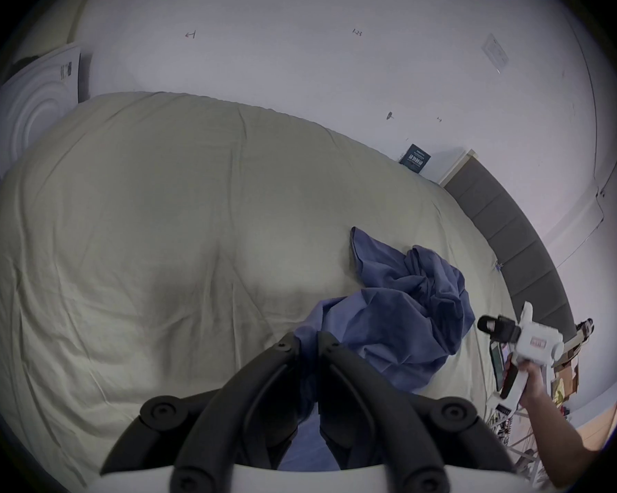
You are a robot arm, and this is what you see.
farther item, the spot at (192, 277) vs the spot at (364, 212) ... The spot at (364, 212).
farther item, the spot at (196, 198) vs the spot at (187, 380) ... The spot at (196, 198).
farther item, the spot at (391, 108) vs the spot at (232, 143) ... The spot at (391, 108).
